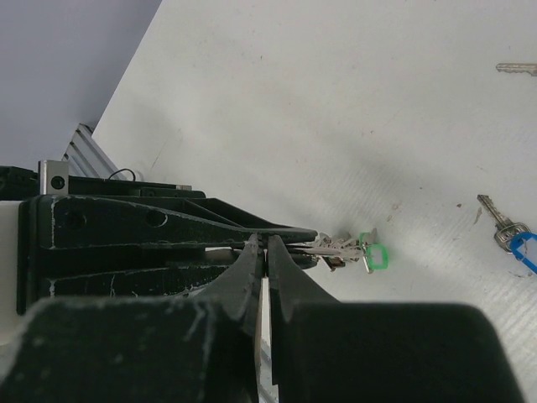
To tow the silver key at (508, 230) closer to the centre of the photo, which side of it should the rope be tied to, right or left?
left
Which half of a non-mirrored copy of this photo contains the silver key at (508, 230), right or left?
right
